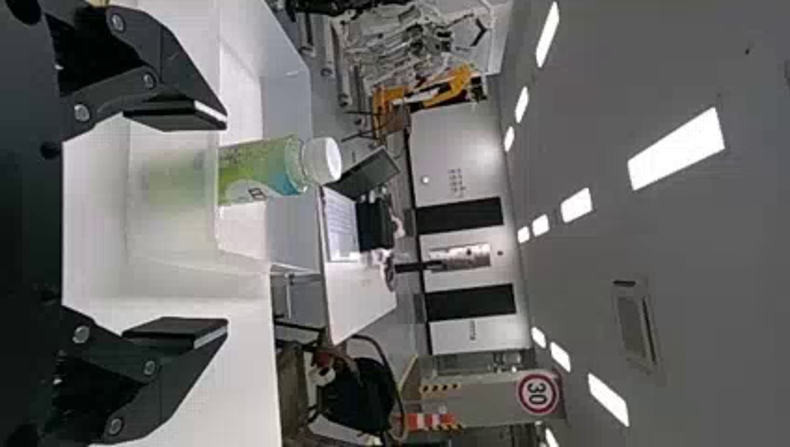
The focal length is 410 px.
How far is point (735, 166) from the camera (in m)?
2.271
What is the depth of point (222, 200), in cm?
37.8
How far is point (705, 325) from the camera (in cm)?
268.5
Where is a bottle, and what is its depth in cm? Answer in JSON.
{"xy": [271, 168], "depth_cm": 35.6}
